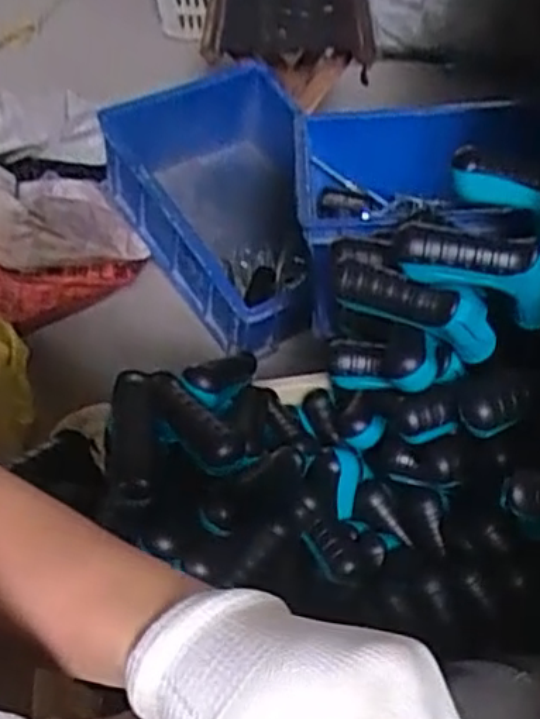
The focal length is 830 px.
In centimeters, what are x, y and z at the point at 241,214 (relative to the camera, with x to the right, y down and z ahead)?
(-4.3, -25.2, 161.1)

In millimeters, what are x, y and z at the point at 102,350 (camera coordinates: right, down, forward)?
(-288, -6, 1551)

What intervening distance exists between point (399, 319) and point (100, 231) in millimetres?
889

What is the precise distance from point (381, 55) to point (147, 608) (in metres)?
1.985

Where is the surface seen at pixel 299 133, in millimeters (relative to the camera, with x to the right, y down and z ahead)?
(43, -276, 1121)

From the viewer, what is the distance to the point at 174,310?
59.69 inches

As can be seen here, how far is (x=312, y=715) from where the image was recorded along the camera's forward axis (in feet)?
0.756

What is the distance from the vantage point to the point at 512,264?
612 mm

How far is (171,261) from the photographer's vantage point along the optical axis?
1.454 m

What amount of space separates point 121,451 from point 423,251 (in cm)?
28.3

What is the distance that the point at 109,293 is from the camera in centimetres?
151.7

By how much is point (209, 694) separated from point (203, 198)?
1406 mm

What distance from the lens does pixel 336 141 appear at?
1118 mm

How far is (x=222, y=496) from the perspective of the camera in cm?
69.8

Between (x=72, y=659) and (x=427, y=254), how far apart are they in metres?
0.416

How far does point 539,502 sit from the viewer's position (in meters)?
0.519

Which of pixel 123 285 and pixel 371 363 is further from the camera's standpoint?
pixel 123 285

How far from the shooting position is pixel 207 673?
0.251 m

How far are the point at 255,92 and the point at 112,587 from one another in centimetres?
132.5
